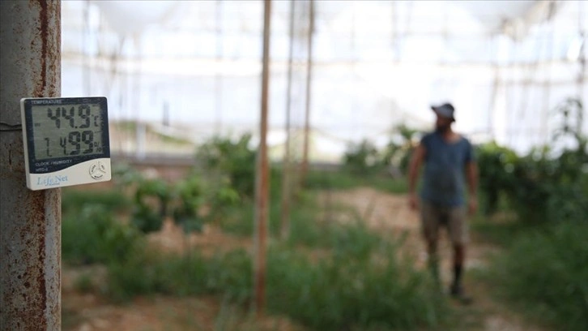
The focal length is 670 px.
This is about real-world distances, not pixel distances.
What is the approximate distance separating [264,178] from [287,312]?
899 millimetres

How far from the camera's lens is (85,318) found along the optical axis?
4.34m

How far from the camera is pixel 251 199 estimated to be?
25.5 feet

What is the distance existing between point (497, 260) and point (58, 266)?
5.09 metres

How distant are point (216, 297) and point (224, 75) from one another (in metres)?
11.3

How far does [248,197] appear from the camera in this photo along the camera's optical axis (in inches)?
303

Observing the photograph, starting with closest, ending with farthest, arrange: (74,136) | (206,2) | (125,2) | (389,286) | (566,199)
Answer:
(74,136) → (389,286) → (566,199) → (125,2) → (206,2)

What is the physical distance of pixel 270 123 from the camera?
15633 millimetres

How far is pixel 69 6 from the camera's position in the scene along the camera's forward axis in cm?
1276

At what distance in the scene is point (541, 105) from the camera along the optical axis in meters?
13.9

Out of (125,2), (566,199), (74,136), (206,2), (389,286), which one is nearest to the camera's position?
(74,136)

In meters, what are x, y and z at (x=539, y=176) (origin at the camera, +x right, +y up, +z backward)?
(2.65, -0.12, -7.26)

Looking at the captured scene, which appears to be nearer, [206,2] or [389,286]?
[389,286]

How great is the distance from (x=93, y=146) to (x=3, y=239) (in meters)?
0.26

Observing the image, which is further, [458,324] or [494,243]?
[494,243]

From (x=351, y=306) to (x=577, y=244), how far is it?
1949mm

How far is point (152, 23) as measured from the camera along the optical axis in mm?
14023

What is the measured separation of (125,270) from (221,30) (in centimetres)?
1103

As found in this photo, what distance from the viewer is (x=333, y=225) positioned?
258 inches

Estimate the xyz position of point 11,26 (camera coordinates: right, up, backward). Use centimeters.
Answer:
(-57, 28, -135)

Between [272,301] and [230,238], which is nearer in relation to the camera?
[272,301]

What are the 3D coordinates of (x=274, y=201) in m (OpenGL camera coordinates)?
(-0.23, -0.43, -7.97)

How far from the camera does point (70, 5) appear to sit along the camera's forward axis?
12500 millimetres
